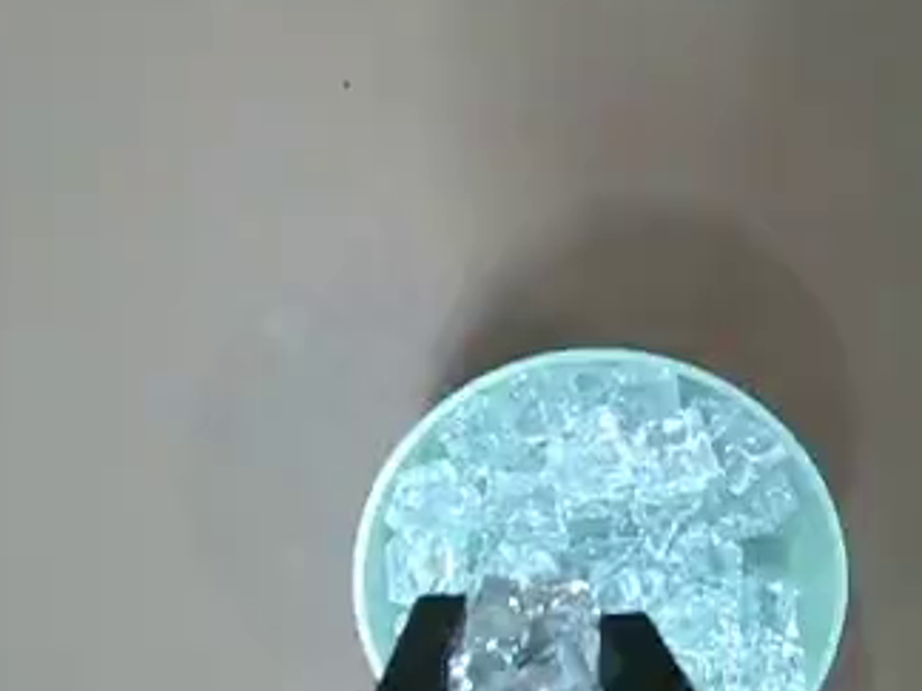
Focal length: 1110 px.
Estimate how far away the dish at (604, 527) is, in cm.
30.2
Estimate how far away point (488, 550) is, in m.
0.312
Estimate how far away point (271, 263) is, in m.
0.338
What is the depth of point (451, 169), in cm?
33.4
